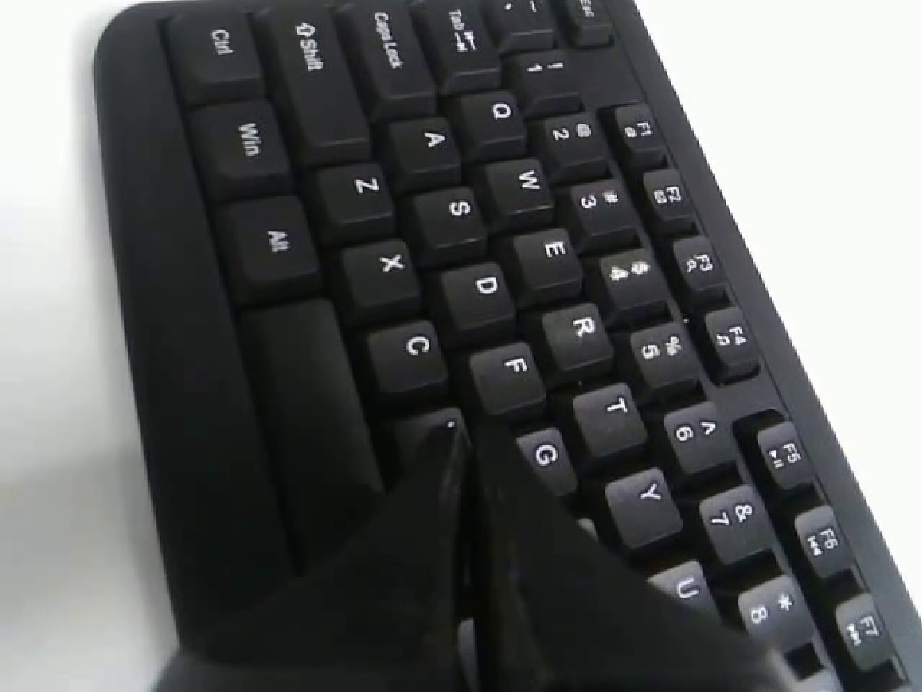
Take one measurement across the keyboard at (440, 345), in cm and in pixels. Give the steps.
True size ≈ 15.0 cm
Endpoints: (128, 345), (790, 345)
Size in pixels = 790 - 128 = 662 px
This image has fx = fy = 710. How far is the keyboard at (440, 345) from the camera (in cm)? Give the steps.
Depth = focal length * true size / size in pixels = 710 * 15.0 / 662 = 16.1 cm
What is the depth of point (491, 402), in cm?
14.6
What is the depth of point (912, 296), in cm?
22.5
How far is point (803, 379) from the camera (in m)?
0.174
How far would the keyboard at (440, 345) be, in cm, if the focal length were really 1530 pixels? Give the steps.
Depth = focal length * true size / size in pixels = 1530 * 15.0 / 662 = 34.7 cm
